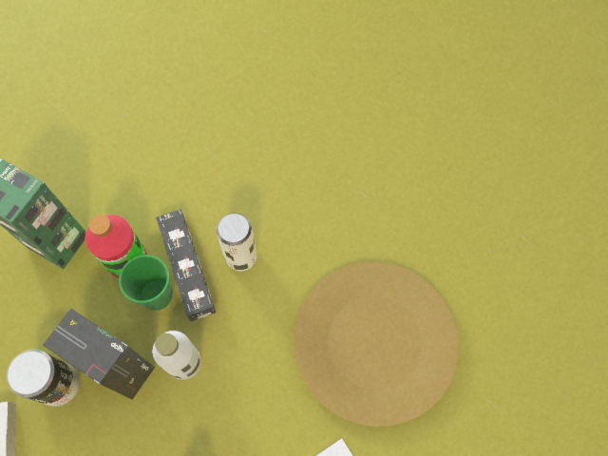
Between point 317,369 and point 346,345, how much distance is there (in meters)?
0.060

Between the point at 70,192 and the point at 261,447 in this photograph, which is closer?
the point at 261,447

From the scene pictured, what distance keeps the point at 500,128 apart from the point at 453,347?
41.7cm

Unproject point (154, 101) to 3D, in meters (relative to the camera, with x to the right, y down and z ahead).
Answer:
(-0.275, -0.233, 1.202)

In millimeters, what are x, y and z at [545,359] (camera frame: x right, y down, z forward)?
(382, 208, 1034)

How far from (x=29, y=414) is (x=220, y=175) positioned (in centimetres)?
48.9

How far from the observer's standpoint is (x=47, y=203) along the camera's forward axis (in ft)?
3.098

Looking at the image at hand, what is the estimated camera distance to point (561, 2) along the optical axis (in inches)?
50.68

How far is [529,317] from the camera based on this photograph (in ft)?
3.473

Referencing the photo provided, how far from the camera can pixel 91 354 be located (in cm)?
85.7

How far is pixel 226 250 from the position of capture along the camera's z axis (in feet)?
3.256

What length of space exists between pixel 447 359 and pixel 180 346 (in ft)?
1.350

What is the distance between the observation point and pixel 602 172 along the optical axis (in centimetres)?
115.4

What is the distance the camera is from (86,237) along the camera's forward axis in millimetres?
981

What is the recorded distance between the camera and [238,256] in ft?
3.307

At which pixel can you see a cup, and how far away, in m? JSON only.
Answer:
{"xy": [146, 282], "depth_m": 1.068}

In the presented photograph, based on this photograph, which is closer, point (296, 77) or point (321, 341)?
point (321, 341)

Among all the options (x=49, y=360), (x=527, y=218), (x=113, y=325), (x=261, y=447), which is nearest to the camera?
(x=49, y=360)
